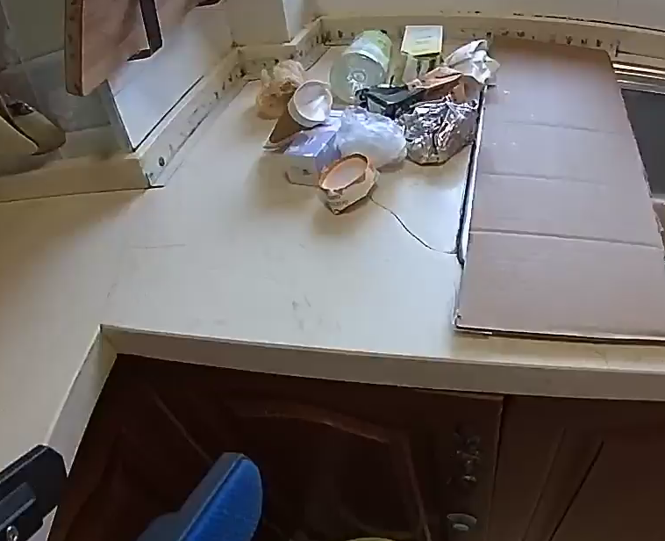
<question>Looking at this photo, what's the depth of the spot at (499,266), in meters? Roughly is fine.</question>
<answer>0.39 meters</answer>
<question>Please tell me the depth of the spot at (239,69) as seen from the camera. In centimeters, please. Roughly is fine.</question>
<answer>73 centimeters</answer>
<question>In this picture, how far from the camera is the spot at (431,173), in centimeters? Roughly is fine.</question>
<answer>50 centimeters</answer>
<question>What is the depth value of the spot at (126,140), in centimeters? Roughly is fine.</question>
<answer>55 centimeters</answer>
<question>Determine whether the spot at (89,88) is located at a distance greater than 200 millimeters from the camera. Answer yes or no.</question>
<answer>Yes</answer>
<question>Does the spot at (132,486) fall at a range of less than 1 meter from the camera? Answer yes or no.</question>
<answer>Yes</answer>
